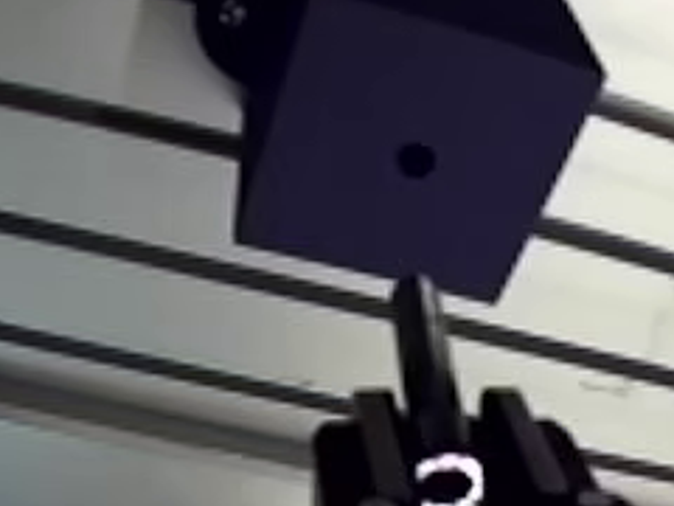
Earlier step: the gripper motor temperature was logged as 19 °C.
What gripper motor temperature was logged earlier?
19 °C

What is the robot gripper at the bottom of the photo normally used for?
It is normally used for grasping and holding objects.

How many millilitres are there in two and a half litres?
2,500 millilitres

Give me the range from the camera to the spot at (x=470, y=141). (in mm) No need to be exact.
264 millimetres

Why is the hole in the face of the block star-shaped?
The hole in the block isn't star-shaped; it is round.

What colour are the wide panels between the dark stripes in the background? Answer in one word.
White

